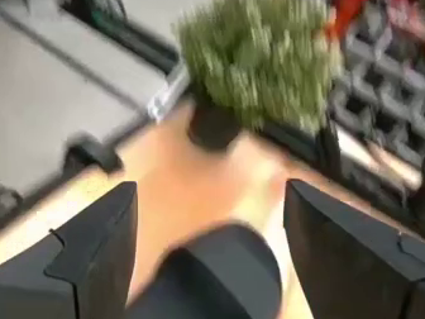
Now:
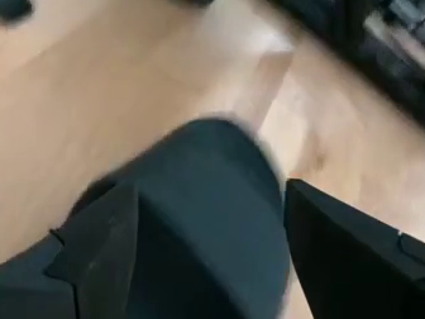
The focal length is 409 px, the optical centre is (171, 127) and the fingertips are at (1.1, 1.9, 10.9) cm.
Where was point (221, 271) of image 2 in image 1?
[235, 293]
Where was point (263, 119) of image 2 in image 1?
[270, 223]
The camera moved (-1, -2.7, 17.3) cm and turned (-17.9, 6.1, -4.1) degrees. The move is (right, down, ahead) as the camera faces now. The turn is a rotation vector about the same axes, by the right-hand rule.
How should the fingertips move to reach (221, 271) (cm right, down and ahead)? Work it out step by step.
In image 1: (235, 293)
Lens distortion: small
Without the rotation = (235, 293) rotated by (17.9, -6.1, 4.1) degrees = (181, 158)
Disparity in y = 158 - 271 = -113 px
Pixels from centre = 158 - 127 = 31 px
Depth = (focal length × move down - pixels from centre × move ahead) / disparity = (409 × (-2.7) - 31 × 17.3) / (-113) = (-1104.3 - 536.3) / (-113) = -1640.6 / (-113) = 14.5 cm
Right of the camera = (x - centre x) × depth / focal length = (221 - 171) × 14.5 / 409 = 1.8 cm
Down from the camera = (y - centre y) × depth / focal length = (271 - 127) × 14.5 / 409 = 5.1 cm
From the fingertips = (right, down, depth) - fingertips = (1.8, 5.1, 14.5) - (1.1, 1.9, 10.9) = (0.7, 3.2, 3.6) cm
Would the fingertips close on that exact spot? no
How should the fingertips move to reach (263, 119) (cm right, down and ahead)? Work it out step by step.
In image 1: (270, 223)
Lens distortion: small
Without the rotation = (270, 223) rotated by (17.9, -6.1, 4.1) degrees = (220, 98)
Disparity in x = 220 - 263 = -43 px
Pixels from centre = 220 - 171 = 49 px
Depth = (focal length × move right - pixels from centre × move ahead) / disparity = (409 × (-1) - 49 × 17.3) / (-43) = (-409 - 847.7) / (-43) = -1256.7 / (-43) = 29.2 cm
Right of the camera = (x - centre x) × depth / focal length = (263 - 171) × 29.2 / 409 = 6.6 cm
Down from the camera = (y - centre y) × depth / focal length = (119 - 127) × 29.2 / 409 = -0.6 cm
From the fingertips = (right, down, depth) - fingertips = (6.6, -0.6, 29.2) - (1.1, 1.9, 10.9) = (5.5, -2.5, 18.3) cm
Would the fingertips close on that exact spot? no
